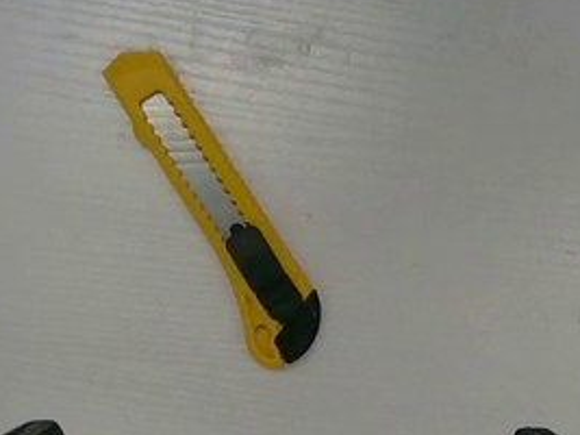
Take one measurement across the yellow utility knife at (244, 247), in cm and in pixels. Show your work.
True size ≈ 12.5 cm
Edge pixels: (142, 53), (301, 355)
Apparent size = √((301 - 142)² + (355 - 53)²) = 341 px
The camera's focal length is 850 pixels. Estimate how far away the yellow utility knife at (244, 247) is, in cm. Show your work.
Depth = focal length × true size / apparent size = 850 × 12.5 / 341 = 31.2 cm
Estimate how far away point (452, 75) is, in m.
0.319
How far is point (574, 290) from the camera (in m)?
0.329
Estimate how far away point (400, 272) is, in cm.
32.5
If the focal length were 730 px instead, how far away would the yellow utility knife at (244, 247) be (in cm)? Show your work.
Depth = focal length × true size / apparent size = 730 × 12.5 / 341 = 26.8 cm
